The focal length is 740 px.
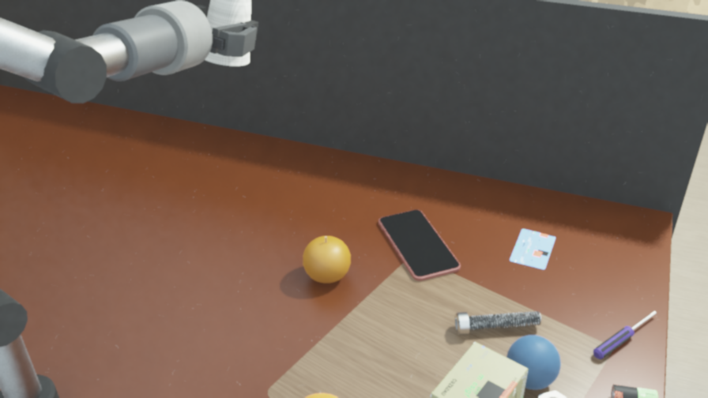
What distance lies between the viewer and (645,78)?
3.655 ft

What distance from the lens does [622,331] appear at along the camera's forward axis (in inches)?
38.80

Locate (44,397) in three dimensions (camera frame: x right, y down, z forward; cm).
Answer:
(-37.1, 23.8, 88.2)

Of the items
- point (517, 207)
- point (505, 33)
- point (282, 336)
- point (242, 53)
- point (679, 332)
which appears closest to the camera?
point (242, 53)

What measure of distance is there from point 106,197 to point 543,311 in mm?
754

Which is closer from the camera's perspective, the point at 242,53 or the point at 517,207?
the point at 242,53

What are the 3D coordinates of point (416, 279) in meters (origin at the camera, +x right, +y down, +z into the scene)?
(0.093, 0.119, 1.091)

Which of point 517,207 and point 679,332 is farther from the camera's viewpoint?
point 679,332

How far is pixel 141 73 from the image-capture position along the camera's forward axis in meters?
0.755

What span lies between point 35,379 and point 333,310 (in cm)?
39.2

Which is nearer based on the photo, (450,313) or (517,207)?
(450,313)

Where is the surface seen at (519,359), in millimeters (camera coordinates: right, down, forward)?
(202, 196, 897)

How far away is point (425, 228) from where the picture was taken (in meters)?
1.183

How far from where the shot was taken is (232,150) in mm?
1398

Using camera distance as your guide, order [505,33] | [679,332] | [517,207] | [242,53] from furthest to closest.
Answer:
[679,332], [517,207], [505,33], [242,53]

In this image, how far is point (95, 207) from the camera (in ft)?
4.116

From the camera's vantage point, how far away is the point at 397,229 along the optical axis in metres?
1.182

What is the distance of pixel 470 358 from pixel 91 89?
453mm

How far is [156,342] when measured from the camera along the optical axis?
3.282ft

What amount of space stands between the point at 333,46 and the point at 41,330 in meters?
0.651

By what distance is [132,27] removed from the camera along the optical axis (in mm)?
738

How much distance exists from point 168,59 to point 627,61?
2.275 ft
